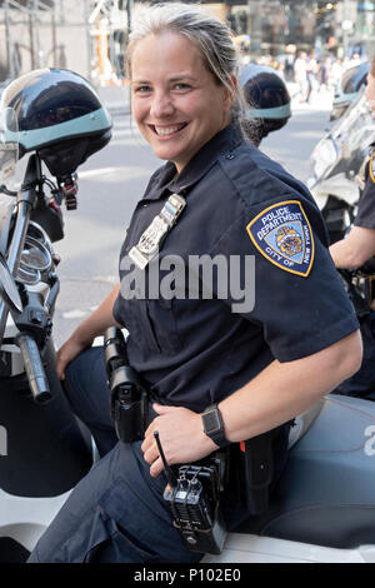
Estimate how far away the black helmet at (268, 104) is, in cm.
285.0
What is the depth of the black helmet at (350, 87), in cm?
382.4
